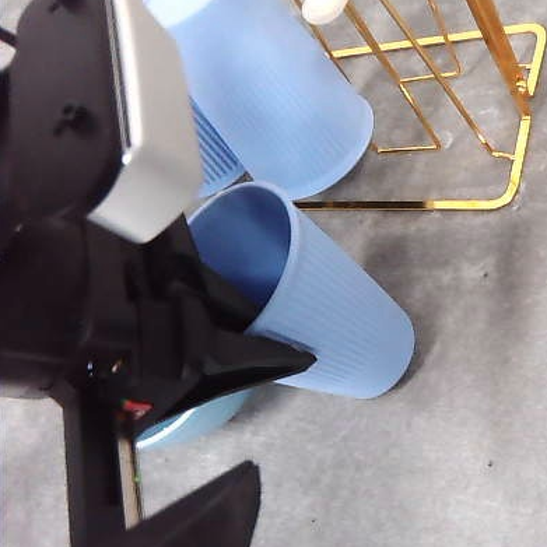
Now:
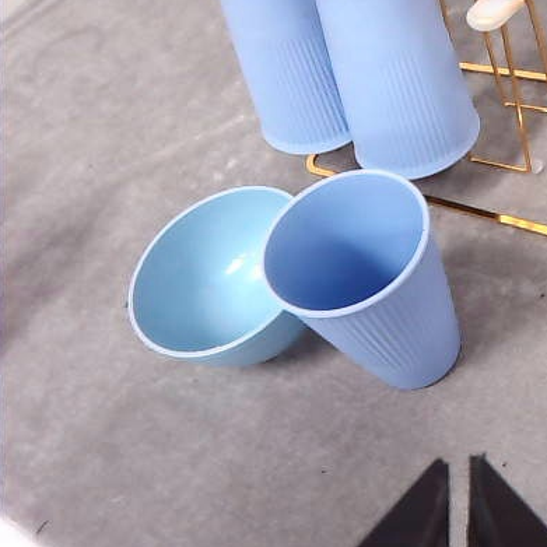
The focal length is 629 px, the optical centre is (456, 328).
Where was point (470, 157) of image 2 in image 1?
[376, 149]
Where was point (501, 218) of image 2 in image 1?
[425, 205]
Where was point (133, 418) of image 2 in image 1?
hidden
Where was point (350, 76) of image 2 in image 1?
[213, 107]
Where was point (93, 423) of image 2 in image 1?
hidden
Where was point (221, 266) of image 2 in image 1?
hidden
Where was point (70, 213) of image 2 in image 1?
hidden
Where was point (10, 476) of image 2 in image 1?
out of view
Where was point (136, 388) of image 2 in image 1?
hidden
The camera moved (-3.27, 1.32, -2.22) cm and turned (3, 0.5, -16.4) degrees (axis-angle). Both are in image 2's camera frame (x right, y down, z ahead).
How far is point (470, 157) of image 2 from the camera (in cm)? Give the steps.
Same point in image 1: (376, 149)
Lens distortion: small
Corrected for the turn = (376, 149) rotated by (-3, -0.5, 16.4) degrees = (420, 168)
Disparity in x = 420 - 470 = -50 px
Pixels from centre = 420 - 456 = -36 px
Depth = (focal length * move right - pixels from centre * move ahead) / disparity = (629 * (-3.27) - (-36) * (-2.22)) / (-50) = (-2056.83 - 79.92) / (-50) = -2136.75 / (-50) = 42.7 cm
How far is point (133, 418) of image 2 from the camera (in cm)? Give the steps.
Same point in image 1: hidden, so can't triangulate
Depth ≈ 40.4 cm
